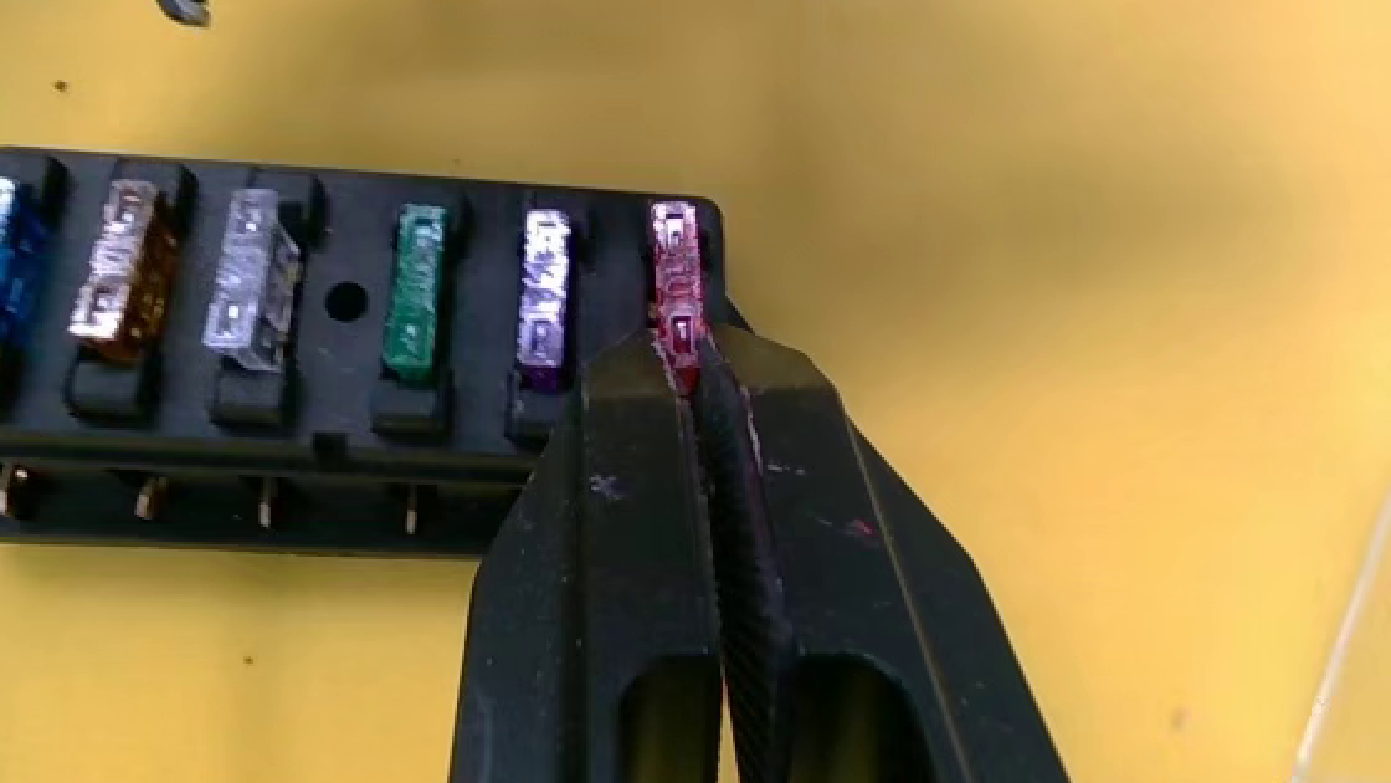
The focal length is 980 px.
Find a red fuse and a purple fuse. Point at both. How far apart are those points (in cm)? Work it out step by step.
Red fuse: pixel (676, 239), depth ≈ 11.2 cm
Purple fuse: pixel (550, 234), depth ≈ 11.4 cm
Offset in the image plane ≈ 1.5 cm
Depth offset = 11.4 − 11.2 = 0.2 cm
Distance = √(offset in the image plane² + depth offset²) = √(1.5² + 0.2²) = 1.5 cm
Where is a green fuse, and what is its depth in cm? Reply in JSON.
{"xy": [423, 222], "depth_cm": 11.3}
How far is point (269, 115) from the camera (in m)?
0.145
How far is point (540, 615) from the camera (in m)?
0.062
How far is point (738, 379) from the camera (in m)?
0.081
